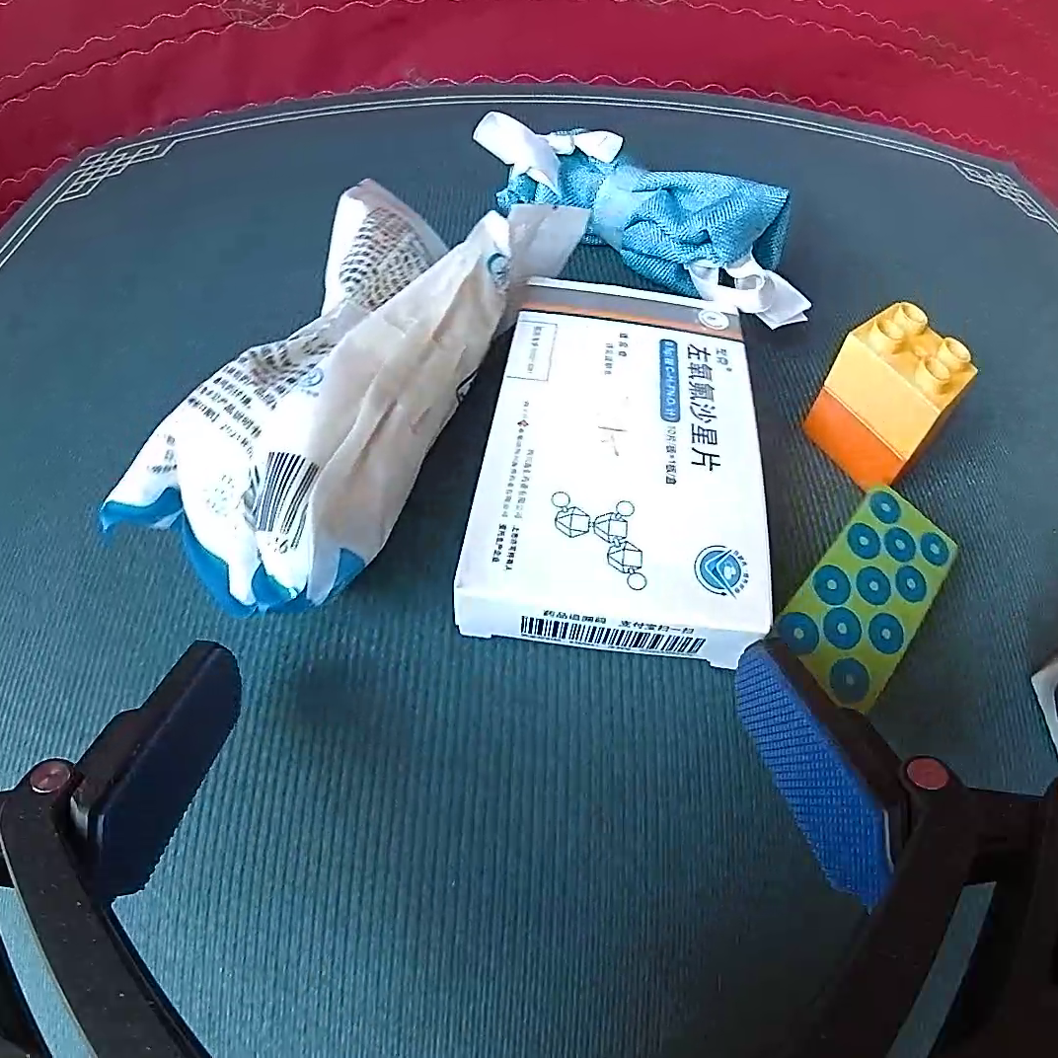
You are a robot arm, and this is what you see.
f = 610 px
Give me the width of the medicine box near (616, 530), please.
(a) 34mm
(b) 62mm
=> (b)
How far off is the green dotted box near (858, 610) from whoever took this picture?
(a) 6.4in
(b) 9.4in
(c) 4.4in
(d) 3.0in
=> (c)
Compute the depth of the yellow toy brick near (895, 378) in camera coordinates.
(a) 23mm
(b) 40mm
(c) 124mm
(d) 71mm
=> (c)
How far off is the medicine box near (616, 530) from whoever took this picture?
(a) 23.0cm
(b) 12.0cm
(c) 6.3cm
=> (b)
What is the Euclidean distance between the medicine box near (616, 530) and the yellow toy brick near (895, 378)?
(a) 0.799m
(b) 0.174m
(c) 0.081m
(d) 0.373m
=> (c)
